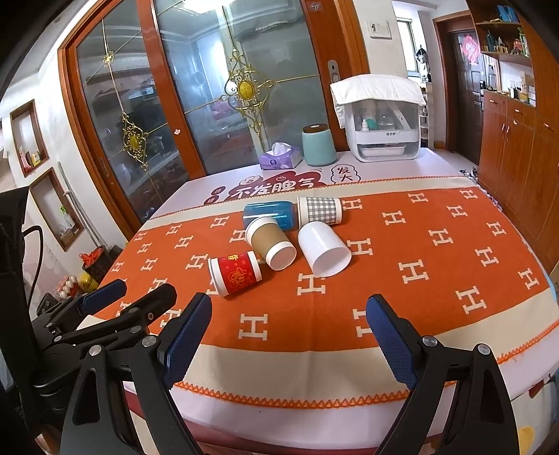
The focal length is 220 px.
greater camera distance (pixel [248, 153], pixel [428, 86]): Pixel [428, 86].
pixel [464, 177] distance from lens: 51.6 centimetres.
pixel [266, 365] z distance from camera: 26.7 centimetres.
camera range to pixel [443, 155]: 258.7 centimetres.
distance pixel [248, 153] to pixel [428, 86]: 335.3 centimetres.
